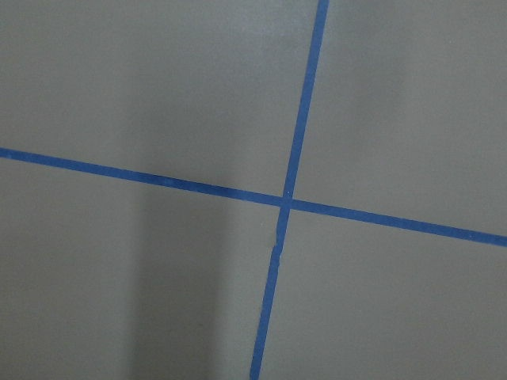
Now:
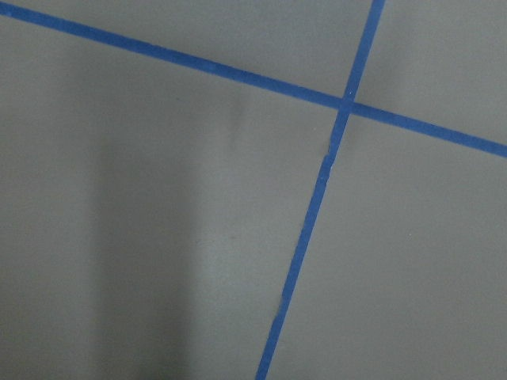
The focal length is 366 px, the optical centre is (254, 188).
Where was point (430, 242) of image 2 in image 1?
[379, 316]
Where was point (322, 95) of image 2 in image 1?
[265, 196]
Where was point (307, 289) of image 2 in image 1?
[272, 367]
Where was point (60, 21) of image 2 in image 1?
[51, 158]
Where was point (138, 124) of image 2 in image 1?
[115, 233]
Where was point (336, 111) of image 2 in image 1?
[278, 208]
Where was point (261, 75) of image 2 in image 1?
[212, 185]
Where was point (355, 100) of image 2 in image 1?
[293, 197]
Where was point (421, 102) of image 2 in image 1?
[351, 194]
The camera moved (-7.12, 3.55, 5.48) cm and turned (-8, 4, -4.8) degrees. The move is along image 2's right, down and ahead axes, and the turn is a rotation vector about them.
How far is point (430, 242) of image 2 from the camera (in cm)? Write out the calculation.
In image 1: (379, 316)
Lens distortion: small
Without the rotation = (379, 316) rotated by (8, -4, 4.8) degrees = (339, 267)
Disparity in x = 339 - 430 = -91 px
Pixels from centre = 339 - 254 = 85 px
Depth = (focal length * move right - pixels from centre * move ahead) / disparity = (366 * (-7.12) - 85 * 5.48) / (-91) = (-2605.92 - 465.8) / (-91) = -3071.72 / (-91) = 33.8 cm
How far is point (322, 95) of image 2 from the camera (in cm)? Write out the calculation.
In image 1: (265, 196)
Lens distortion: small
Without the rotation = (265, 196) rotated by (8, -4, 4.8) degrees = (241, 145)
Disparity in x = 241 - 322 = -81 px
Pixels from centre = 241 - 254 = -13 px
Depth = (focal length * move right - pixels from centre * move ahead) / disparity = (366 * (-7.12) - (-13) * 5.48) / (-81) = (-2605.92 - (-71.24)) / (-81) = -2534.68 / (-81) = 31.3 cm
